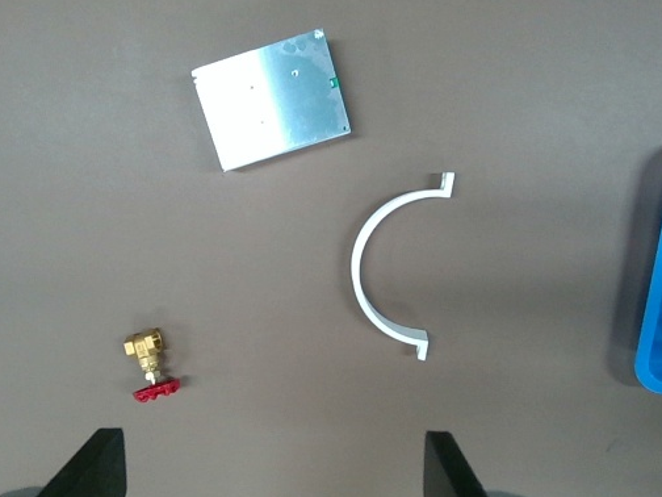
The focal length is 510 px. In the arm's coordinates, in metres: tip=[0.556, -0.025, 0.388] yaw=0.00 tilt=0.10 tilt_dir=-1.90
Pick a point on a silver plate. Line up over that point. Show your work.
Silver plate: pixel (271, 99)
Going straight down, the gripper lands at: (308, 257)
Error right in the picture ~ -0.032 m
Error up in the picture ~ 0.160 m
Picture right, in the arm's axes = (cos(yaw), sin(yaw)) = (cos(0.00), sin(0.00)) = (1.000, 0.000)
Picture up, in the arm's axes = (-sin(yaw), cos(yaw)) = (0.000, 1.000)
Move = error right * picture right + error up * picture up = -0.032 * (1.000, 0.000) + 0.160 * (0.000, 1.000) = (-0.032, 0.160) m
Target = tip + move = (0.556, -0.025) + (-0.032, 0.160) = (0.524, 0.135) m
Length of the move = sqrt((-0.032)**2 + 0.160**2) = 0.163 m
Lined up already (within 0.02 m)? 0.163 >= 0.02, so no
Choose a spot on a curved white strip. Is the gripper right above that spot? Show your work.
Curved white strip: pixel (411, 335)
Going straight down, the gripper lands at: (308, 257)
Error right in the picture ~ 0.109 m
Error up in the picture ~ -0.083 m
Picture right, in the arm's axes = (cos(yaw), sin(yaw)) = (cos(0.00), sin(0.00)) = (1.000, 0.000)
Picture up, in the arm's axes = (-sin(yaw), cos(yaw)) = (0.000, 1.000)
Move = error right * picture right + error up * picture up = 0.109 * (1.000, 0.000) + (-0.083) * (0.000, 1.000) = (0.109, -0.083) m
Target = tip + move = (0.556, -0.025) + (0.109, -0.083) = (0.665, -0.108) m
Length of the move = sqrt(0.109**2 + (-0.083)**2) = 0.137 m
Lined up (within 0.02 m)? 0.137 >= 0.02, so no
